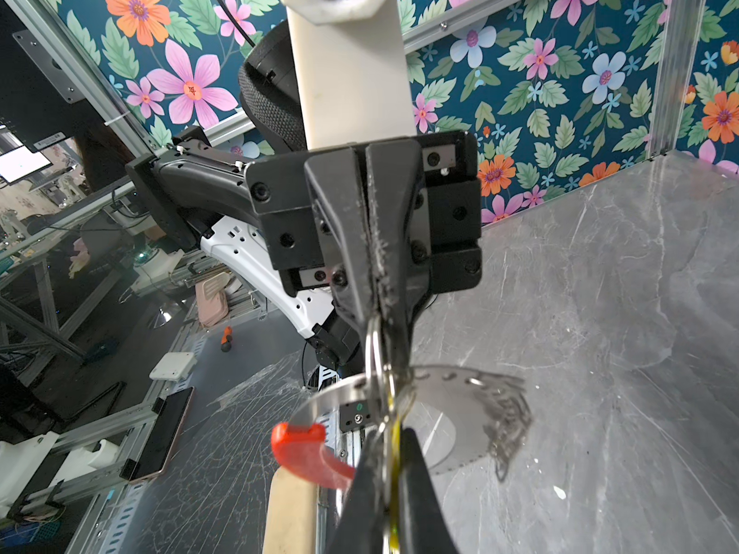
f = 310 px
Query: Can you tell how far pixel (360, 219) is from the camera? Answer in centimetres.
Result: 9.3
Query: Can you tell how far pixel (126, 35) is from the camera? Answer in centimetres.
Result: 53.1
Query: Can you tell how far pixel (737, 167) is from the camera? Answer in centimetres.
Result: 53.6
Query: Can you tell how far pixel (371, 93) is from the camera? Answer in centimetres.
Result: 13.0
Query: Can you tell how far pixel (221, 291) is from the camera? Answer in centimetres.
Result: 92.2
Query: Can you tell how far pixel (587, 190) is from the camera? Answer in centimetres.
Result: 65.4
